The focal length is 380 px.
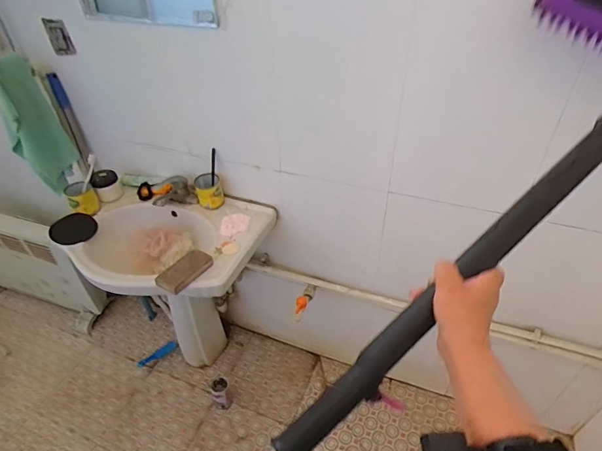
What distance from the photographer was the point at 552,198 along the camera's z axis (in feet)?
1.413

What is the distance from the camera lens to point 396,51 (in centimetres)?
78.2

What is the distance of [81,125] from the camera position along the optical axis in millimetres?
1258

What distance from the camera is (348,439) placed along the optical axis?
1.409 metres

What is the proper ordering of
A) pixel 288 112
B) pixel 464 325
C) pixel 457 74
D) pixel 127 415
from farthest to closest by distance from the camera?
pixel 127 415
pixel 288 112
pixel 457 74
pixel 464 325

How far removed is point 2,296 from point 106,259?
4.898 ft

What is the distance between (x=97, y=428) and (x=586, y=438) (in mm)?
1777

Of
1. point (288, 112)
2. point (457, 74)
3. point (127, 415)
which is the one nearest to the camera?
point (457, 74)

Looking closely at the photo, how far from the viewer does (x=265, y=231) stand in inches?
45.51

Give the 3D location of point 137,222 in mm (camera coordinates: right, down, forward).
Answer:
(-522, -9, 1221)

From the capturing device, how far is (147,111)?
1.317 meters

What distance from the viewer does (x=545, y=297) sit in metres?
1.047

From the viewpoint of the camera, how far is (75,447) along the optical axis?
1.496 metres

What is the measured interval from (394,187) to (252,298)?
97.6 cm

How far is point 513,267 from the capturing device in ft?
3.360

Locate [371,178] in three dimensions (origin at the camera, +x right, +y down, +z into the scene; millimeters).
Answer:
(187, -123, 1008)

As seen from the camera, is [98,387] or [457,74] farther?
[98,387]

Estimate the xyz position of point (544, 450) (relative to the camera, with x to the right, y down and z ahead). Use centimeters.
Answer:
(18.5, 17.2, 29.2)

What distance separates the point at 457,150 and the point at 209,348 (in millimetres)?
1233

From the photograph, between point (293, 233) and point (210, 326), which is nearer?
point (293, 233)

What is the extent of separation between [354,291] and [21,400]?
1.556 metres

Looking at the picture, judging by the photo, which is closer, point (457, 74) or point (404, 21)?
point (404, 21)

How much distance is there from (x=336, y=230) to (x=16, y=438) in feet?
5.067
